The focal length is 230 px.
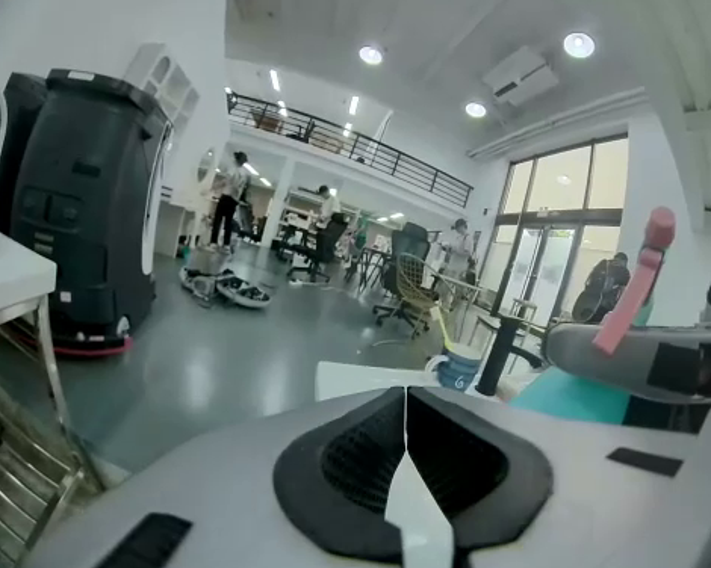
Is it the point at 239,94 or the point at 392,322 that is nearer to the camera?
the point at 392,322

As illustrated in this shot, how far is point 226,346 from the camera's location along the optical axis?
1193 millimetres

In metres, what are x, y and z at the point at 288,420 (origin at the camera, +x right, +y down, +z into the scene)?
(-0.024, 0.046, 0.072)

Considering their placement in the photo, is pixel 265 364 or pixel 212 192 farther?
pixel 212 192

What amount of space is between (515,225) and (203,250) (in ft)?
20.301

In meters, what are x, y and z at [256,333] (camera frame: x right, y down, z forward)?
(-0.641, 0.314, 1.453)

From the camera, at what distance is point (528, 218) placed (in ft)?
13.459

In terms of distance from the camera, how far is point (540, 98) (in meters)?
3.064

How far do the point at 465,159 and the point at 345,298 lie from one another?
556.5 cm

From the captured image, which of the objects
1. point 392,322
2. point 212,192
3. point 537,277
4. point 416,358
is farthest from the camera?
point 537,277

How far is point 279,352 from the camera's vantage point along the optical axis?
4.334 feet

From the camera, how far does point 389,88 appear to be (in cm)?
428.4

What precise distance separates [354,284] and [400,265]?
7.932ft

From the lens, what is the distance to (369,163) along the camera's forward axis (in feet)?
17.772

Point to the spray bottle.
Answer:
(584, 398)

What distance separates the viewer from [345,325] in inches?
80.53

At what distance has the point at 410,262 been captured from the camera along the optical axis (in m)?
1.662

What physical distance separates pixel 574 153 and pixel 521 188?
1.540 m
